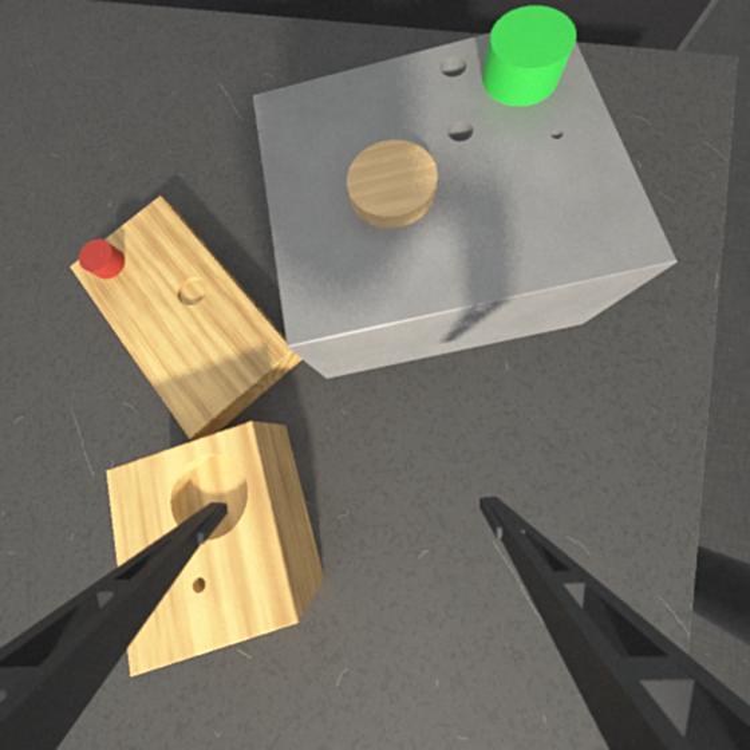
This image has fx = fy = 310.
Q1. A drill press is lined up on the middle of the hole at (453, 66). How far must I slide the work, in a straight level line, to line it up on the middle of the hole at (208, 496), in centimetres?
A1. Approx. 23.2cm.

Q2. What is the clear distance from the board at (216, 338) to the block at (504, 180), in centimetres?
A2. Approx. 1.3cm.

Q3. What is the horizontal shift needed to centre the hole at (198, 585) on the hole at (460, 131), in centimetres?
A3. Approx. 23.1cm.

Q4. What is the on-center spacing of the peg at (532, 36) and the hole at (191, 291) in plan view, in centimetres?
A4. Approx. 20.1cm.

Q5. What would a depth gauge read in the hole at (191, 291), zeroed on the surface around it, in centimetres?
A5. Approx. 0.3cm.

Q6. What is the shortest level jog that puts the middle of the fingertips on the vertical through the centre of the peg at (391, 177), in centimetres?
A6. Approx. 13.3cm.

